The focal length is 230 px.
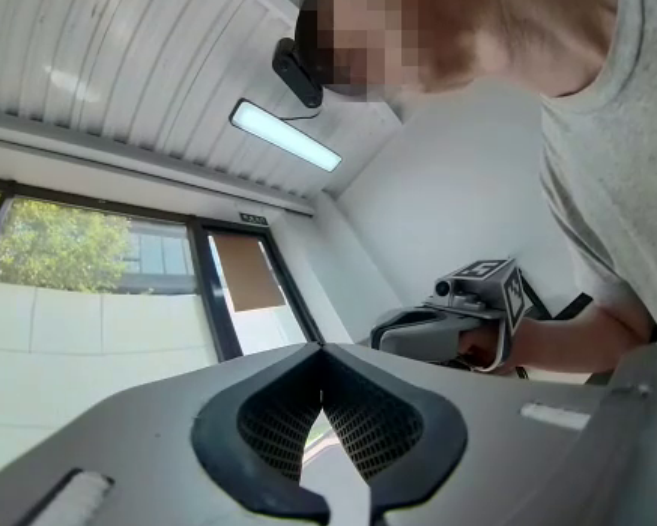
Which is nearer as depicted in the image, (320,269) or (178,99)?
(178,99)

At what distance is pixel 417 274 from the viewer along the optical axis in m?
2.412

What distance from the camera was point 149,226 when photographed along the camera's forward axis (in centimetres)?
161.1

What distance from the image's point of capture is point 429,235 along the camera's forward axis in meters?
2.347

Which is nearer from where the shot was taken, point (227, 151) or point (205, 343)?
point (205, 343)

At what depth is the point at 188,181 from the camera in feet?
5.631

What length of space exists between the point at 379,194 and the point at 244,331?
7.045ft

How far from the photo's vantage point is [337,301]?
2.197 meters

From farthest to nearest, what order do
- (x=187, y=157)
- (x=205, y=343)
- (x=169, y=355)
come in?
(x=187, y=157)
(x=205, y=343)
(x=169, y=355)

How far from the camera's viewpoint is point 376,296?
2.477 m

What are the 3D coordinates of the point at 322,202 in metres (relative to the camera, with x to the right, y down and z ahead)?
(-0.076, -0.823, 2.996)

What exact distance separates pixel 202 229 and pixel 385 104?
94.99 inches

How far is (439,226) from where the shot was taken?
2.284m

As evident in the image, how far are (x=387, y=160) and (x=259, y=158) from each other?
5.235 ft

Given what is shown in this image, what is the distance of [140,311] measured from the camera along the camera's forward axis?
122.4cm

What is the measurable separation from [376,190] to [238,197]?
1672mm

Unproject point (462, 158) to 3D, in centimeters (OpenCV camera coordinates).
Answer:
(146.9, -107.3, 211.3)
